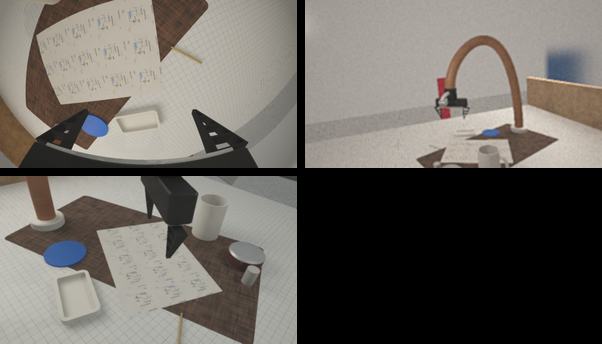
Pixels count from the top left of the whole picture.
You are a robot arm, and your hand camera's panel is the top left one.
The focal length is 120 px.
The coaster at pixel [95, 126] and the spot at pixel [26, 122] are 45 cm apart.
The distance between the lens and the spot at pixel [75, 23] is 19 cm.
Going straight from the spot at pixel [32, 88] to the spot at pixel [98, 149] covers 33 cm.
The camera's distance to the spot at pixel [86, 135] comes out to 33 cm.
